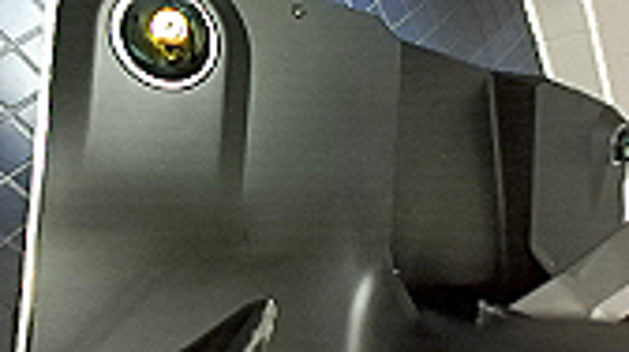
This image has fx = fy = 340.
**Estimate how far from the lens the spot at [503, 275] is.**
~36.9cm

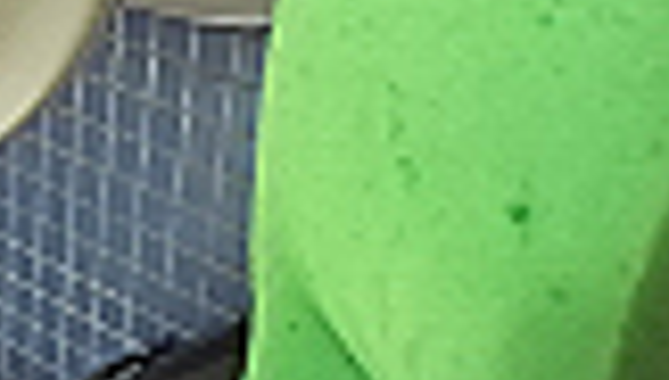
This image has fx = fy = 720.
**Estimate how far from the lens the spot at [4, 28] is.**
~26.8cm

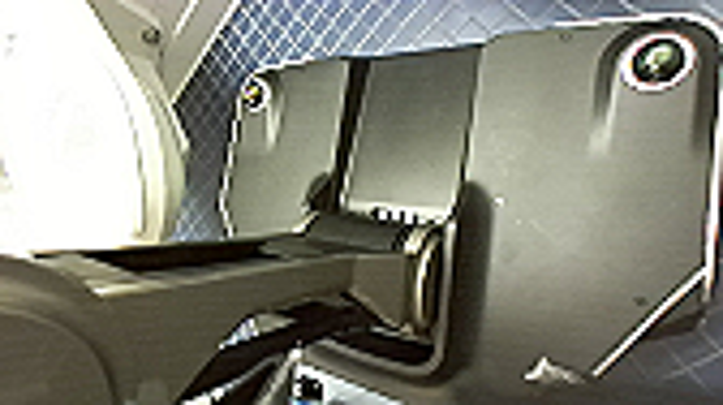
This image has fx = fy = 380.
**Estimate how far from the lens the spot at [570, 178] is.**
~39.6cm

